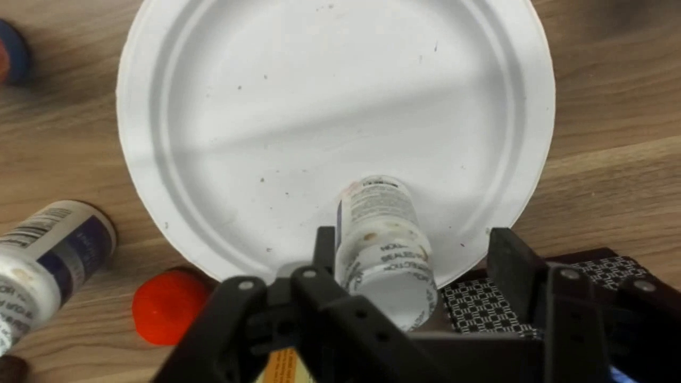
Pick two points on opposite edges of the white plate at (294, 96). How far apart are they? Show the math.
Actual size ≈ 22.1 cm
Edge pixels: (121, 143), (549, 143)
Size in the image = 549 - 121 = 428 px
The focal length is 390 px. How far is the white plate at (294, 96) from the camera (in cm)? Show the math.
Distance = focal length × actual size / size in the image = 390 × 22.1 / 428 = 20.1 cm
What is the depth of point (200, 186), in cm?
21.0
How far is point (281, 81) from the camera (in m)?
0.203
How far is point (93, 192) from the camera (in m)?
0.233
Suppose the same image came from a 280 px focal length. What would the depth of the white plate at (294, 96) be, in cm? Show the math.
Distance = focal length × actual size / size in the image = 280 × 22.1 / 428 = 14.5 cm
